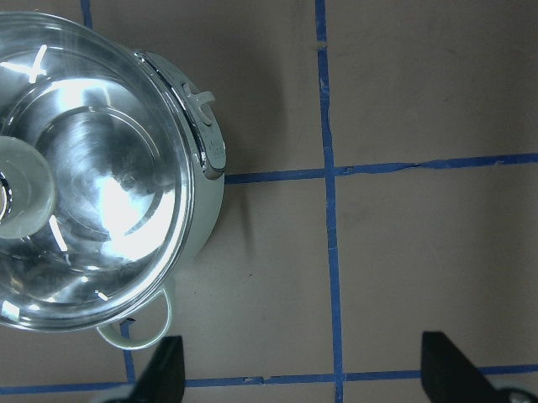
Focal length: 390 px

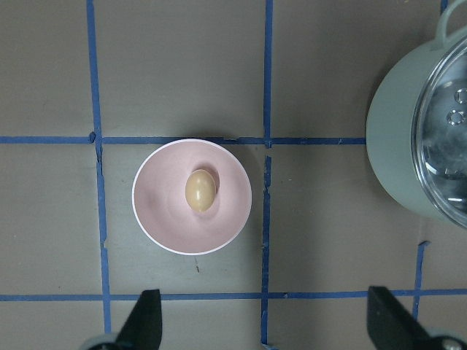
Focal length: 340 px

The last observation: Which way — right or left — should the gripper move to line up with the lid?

Right

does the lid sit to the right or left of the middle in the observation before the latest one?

Left

